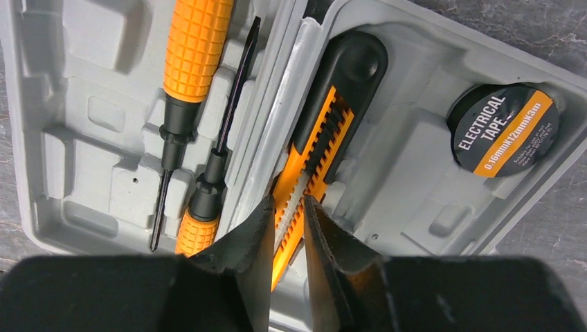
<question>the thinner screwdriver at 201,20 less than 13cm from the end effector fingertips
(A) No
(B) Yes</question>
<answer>(B)</answer>
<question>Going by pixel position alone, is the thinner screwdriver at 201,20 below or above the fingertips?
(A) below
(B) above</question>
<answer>(B)</answer>
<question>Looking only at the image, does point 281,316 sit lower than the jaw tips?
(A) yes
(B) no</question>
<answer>(A)</answer>
